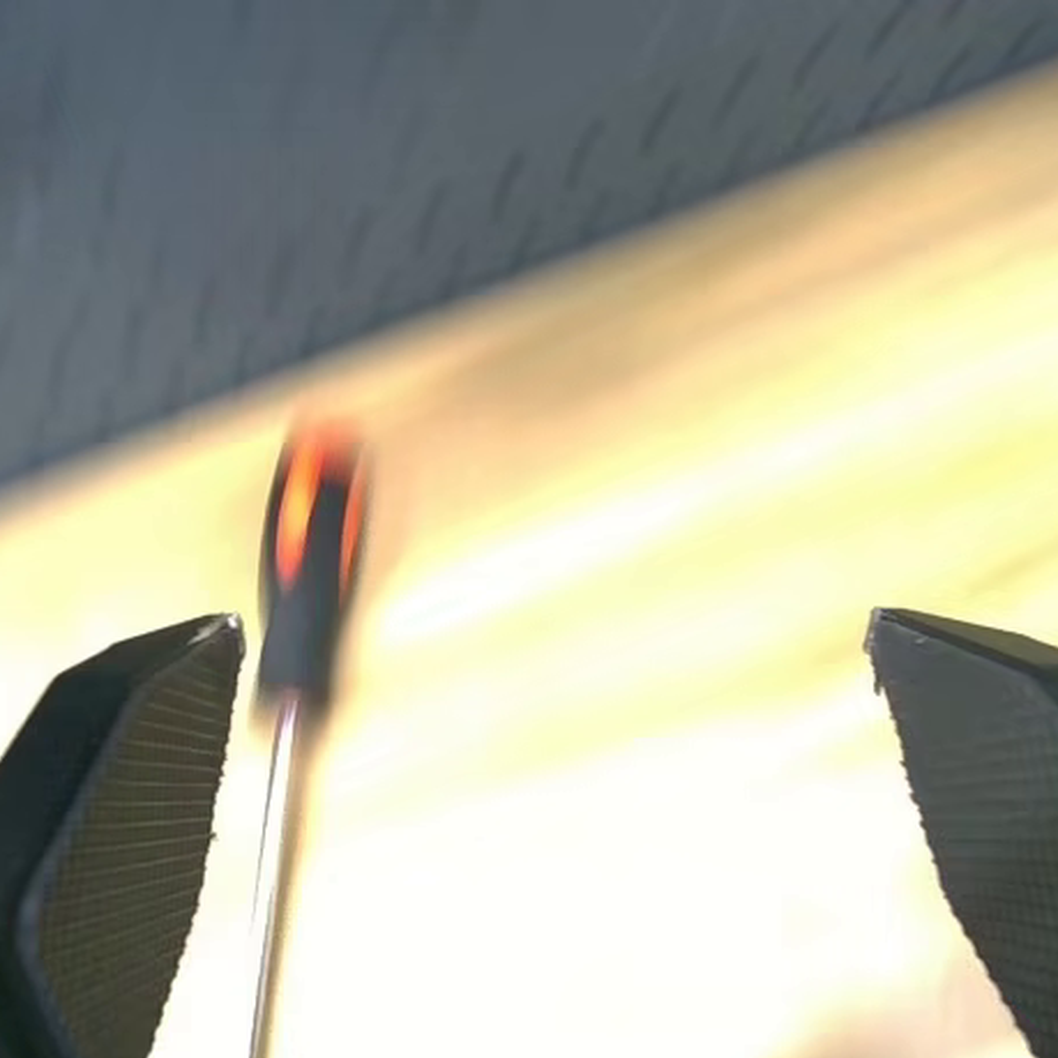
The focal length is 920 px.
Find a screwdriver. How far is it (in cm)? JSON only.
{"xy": [314, 508], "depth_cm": 25.6}
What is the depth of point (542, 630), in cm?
23.0
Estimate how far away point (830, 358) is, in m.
0.249
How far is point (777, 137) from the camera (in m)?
0.289
